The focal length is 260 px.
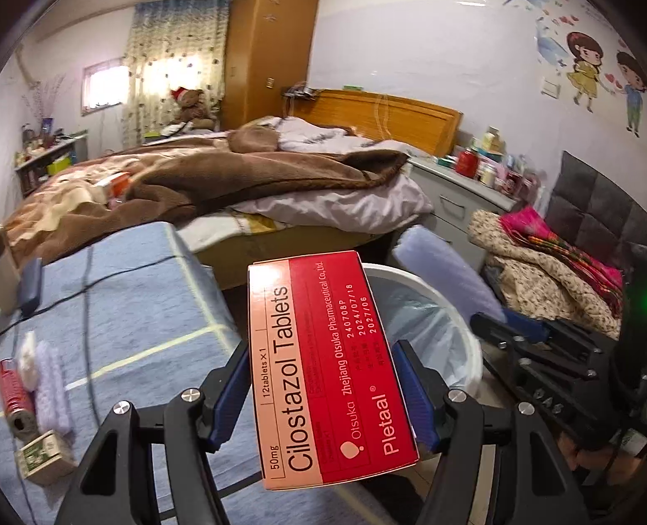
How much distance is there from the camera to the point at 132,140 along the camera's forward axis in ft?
5.678

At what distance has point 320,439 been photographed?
7.8cm

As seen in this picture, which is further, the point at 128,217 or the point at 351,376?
the point at 128,217

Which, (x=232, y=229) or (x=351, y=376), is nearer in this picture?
(x=351, y=376)

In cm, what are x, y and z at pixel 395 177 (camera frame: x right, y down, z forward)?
(26.1, -31.2, 86.7)

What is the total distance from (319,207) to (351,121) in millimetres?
1050

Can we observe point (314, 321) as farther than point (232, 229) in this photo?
No

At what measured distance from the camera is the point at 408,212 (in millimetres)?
838

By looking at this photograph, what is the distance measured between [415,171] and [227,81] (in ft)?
6.962

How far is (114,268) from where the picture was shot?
29.1cm

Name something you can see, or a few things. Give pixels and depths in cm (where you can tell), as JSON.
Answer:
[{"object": "small green box", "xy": [44, 458]}, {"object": "white bin", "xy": [423, 324], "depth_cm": 33.5}, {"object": "red can", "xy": [13, 395]}]

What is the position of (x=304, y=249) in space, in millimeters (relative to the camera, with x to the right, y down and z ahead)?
(-58, -40, 786)

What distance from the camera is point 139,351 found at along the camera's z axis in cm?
20.0

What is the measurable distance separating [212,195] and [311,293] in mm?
643

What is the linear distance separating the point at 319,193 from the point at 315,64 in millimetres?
1745

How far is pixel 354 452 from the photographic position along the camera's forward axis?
0.243ft

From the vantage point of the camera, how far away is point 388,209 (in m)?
0.819

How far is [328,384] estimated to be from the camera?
92mm
